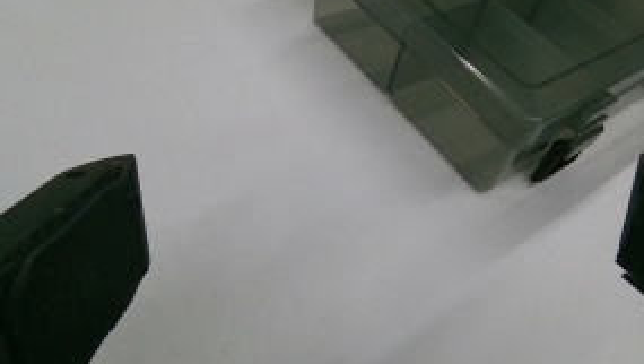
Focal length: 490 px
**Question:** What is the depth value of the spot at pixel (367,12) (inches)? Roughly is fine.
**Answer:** Its depth is about 8 inches.

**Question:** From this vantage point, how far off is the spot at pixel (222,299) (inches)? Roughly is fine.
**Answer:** 6 inches or so.

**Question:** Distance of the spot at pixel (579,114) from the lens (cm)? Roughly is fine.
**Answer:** 18 centimetres or so.

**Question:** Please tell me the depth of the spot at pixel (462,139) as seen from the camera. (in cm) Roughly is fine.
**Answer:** 19 centimetres from the camera.

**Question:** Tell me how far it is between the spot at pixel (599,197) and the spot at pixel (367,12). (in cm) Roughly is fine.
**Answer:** That's roughly 13 centimetres.

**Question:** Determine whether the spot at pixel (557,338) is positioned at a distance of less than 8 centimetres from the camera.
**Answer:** No

